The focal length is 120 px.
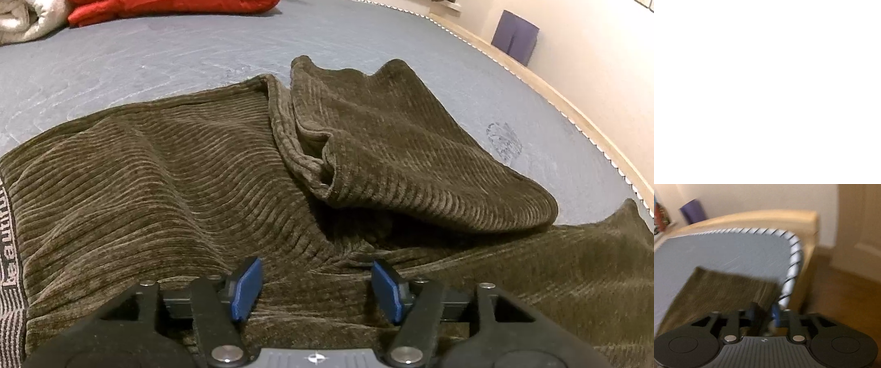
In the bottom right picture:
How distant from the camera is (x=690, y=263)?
35.0 centimetres

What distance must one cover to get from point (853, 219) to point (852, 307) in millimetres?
457

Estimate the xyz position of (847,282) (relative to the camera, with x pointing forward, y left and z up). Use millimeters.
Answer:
(580, -490, -41)

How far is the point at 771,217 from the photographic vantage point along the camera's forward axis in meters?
0.313

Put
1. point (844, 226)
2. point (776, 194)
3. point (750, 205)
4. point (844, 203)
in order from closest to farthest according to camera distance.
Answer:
1. point (844, 203)
2. point (844, 226)
3. point (776, 194)
4. point (750, 205)

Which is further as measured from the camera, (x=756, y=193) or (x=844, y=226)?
(x=756, y=193)

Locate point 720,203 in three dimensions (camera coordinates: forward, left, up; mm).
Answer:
(797, 403, 633)

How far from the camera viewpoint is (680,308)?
17.4cm

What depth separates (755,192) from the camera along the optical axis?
2.025 ft

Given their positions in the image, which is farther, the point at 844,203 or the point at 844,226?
the point at 844,226

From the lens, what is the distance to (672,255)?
0.498m

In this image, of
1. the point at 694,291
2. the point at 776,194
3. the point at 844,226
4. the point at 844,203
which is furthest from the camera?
the point at 776,194

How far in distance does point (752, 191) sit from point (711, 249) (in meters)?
0.550

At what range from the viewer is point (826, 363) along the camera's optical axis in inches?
1.41

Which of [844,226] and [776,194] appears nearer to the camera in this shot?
[844,226]

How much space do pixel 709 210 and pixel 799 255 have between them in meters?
1.120

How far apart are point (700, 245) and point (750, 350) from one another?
499 mm

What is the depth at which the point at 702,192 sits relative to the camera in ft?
2.458

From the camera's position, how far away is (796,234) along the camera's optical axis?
0.295 meters

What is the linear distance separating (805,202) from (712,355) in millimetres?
727

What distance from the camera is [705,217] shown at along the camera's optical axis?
967mm

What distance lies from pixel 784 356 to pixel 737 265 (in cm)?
24.3

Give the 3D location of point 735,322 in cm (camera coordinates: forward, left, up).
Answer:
(7.2, 2.1, -3.2)
